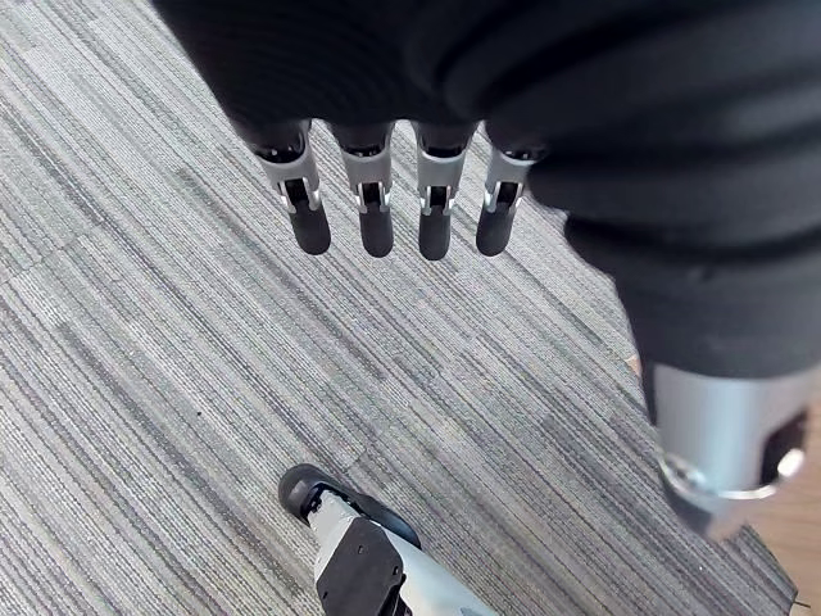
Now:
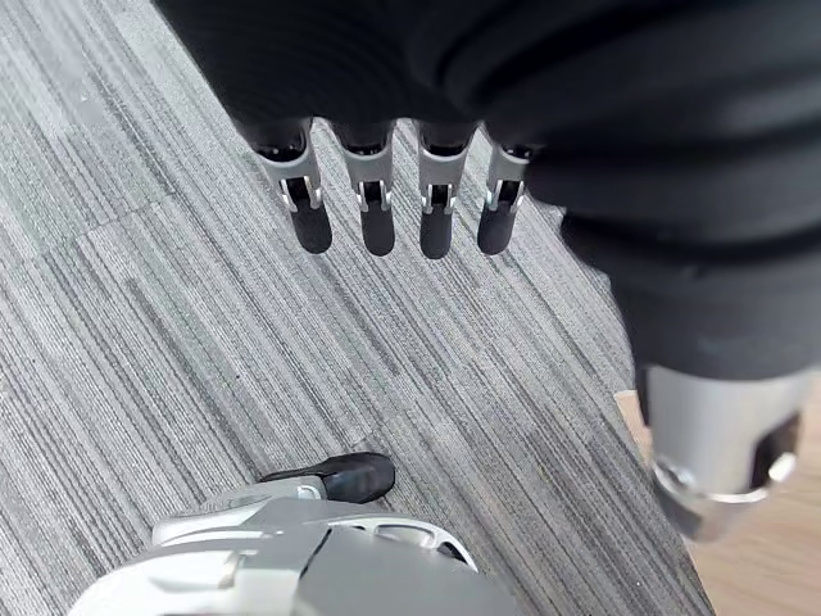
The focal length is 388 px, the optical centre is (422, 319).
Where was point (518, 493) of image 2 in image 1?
[545, 490]
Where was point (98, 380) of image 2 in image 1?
[36, 445]
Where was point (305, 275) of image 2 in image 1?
[263, 288]
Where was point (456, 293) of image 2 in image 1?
[434, 281]
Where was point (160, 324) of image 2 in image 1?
[102, 368]
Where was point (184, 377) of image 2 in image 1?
[135, 425]
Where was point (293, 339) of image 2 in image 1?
[258, 360]
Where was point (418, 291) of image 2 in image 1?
[392, 286]
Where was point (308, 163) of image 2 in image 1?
on the gripper
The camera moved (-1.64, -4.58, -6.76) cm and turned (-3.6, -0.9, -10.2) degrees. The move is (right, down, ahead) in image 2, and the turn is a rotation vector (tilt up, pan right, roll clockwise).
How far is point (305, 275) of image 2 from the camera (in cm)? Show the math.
Same point in image 1: (263, 288)
Lens distortion: small
Corrected for the turn = (263, 288) rotated by (3.6, 0.9, 10.2) degrees = (279, 236)
Parallax in y = 236 - 275 = -39 px
Pixels from centre = 236 - 319 = -83 px
Depth = (focal length * move down - pixels from centre * move ahead) / parallax = (388 * (-4.58) - (-83) * (-6.76)) / (-39) = (-1777.04 - 561.08) / (-39) = -2338.12 / (-39) = 60.0 cm
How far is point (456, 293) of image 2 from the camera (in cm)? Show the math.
Same point in image 1: (434, 281)
Lens distortion: small
Corrected for the turn = (434, 281) rotated by (3.6, 0.9, 10.2) degrees = (449, 260)
Parallax in y = 260 - 293 = -33 px
Pixels from centre = 260 - 319 = -59 px
Depth = (focal length * move down - pixels from centre * move ahead) / parallax = (388 * (-4.58) - (-59) * (-6.76)) / (-33) = (-1777.04 - 398.84) / (-33) = -2175.88 / (-33) = 65.9 cm
